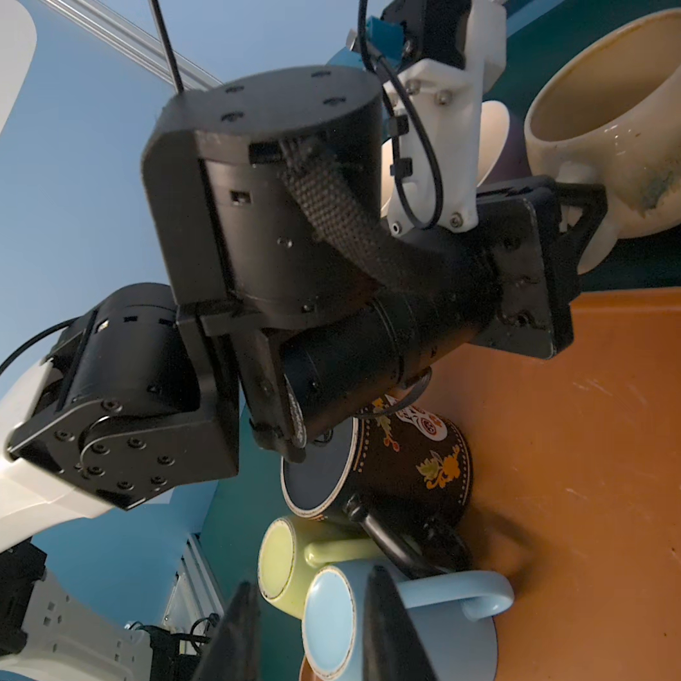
| the black mug at pixel column 381, row 478 vs the green mug at pixel column 304, row 544 gripper proximity | the black mug |
